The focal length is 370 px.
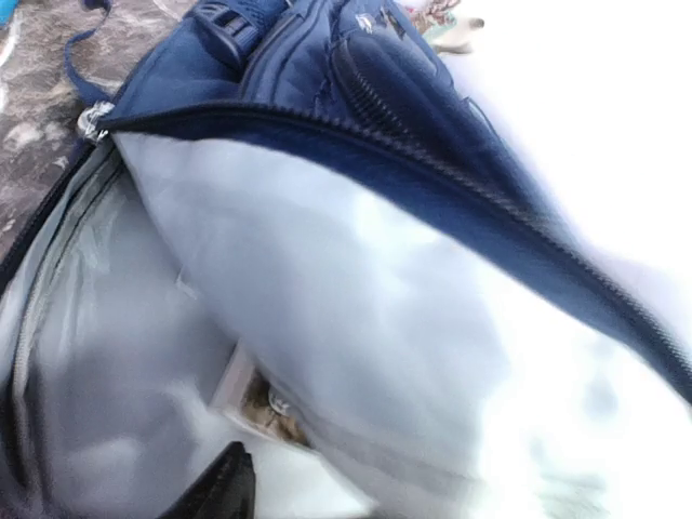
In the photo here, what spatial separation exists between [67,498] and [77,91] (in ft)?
0.553

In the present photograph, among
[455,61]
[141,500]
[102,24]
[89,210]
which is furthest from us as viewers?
[455,61]

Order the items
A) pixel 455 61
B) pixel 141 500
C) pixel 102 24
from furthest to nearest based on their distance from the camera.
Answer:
pixel 455 61 > pixel 102 24 > pixel 141 500

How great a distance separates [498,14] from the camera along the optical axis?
36.1 centimetres

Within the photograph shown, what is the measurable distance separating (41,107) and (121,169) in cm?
5.2

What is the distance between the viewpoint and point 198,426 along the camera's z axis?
0.126m

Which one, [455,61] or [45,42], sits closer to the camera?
[45,42]

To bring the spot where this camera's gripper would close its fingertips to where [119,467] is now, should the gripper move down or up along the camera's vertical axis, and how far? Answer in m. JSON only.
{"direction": "down", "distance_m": 0.019}

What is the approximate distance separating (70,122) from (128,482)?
148mm

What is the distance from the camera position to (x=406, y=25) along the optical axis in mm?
258

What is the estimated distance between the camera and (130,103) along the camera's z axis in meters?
0.118

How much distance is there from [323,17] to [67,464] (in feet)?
0.742

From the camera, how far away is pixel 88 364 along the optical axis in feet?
0.354

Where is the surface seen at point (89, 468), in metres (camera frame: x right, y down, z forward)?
(-0.086, 0.072, 0.095)

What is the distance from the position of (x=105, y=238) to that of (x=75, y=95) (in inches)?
2.92

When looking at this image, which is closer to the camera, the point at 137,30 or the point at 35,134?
the point at 35,134

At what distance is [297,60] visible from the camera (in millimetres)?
142

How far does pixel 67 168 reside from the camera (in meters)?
0.121

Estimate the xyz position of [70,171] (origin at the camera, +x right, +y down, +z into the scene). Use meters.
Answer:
(-0.105, -0.036, 0.118)

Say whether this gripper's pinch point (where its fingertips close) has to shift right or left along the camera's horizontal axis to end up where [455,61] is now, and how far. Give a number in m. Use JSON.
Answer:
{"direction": "right", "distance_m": 0.145}

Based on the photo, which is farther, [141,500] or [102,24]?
[102,24]

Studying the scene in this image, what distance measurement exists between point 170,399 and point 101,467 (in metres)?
0.038

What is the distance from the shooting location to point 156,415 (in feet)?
0.386

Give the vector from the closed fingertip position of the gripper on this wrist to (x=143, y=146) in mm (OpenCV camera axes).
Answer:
(-64, -90, 11)

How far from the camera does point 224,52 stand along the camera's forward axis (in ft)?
0.483

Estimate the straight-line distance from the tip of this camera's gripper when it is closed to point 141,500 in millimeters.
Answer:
81

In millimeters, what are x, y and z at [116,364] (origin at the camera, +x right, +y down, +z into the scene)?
(-80, 38, 115)
